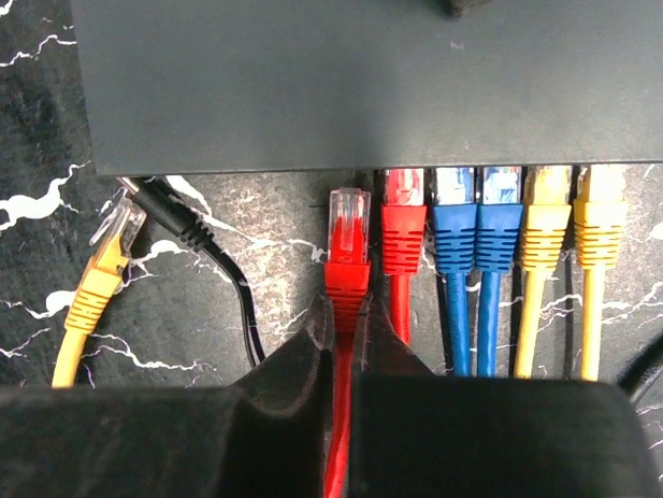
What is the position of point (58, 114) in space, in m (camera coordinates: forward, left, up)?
(0.154, 0.085, 0.042)

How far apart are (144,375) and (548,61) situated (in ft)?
0.545

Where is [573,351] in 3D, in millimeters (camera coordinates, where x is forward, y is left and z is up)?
(162, -88, -37)

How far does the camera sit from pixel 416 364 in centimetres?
8.7

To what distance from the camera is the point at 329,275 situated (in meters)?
0.138

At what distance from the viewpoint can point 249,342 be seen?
16.8cm

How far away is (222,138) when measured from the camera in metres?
0.127

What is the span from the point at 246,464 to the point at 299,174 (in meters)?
0.119

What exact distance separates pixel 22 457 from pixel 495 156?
119mm

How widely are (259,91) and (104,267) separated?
81 mm

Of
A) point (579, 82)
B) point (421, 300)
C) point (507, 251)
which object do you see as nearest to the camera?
point (579, 82)

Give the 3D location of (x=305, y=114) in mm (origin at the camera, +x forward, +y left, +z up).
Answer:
(125, 6, 36)

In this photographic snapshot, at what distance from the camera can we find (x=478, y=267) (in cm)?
14.2

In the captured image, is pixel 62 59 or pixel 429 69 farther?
pixel 62 59

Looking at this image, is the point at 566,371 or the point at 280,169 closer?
the point at 280,169

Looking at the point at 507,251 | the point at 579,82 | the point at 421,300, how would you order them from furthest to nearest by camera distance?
the point at 421,300 > the point at 507,251 > the point at 579,82

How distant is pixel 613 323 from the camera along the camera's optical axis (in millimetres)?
158

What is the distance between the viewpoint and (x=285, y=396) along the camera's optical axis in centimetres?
7.2

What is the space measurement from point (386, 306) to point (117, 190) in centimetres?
9.6

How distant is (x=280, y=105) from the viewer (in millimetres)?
124

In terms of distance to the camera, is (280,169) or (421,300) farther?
(421,300)

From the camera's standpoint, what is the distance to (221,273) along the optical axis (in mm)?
163

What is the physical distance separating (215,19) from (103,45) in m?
0.029
